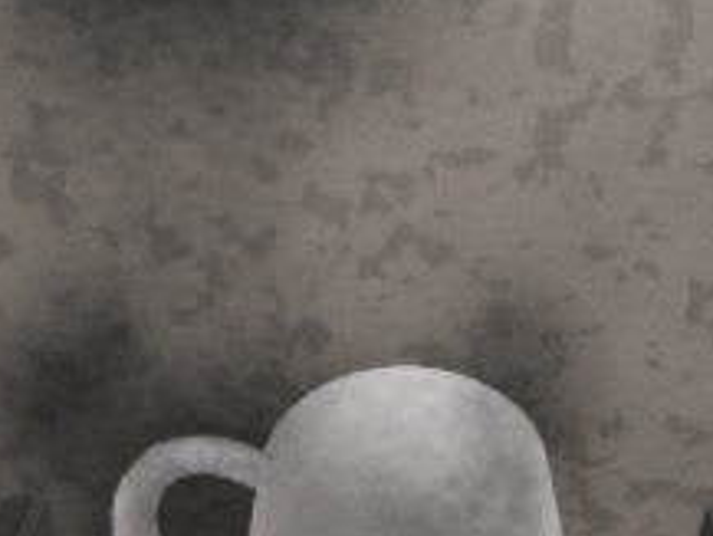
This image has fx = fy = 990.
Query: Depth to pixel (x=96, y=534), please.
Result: I'd say 12.0 inches.
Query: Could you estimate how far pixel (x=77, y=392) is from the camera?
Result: 10.9 inches or so.
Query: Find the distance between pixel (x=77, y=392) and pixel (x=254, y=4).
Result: Best guess: 4.8 inches.
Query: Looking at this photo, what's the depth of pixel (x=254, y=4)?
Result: Its depth is about 8.7 inches.
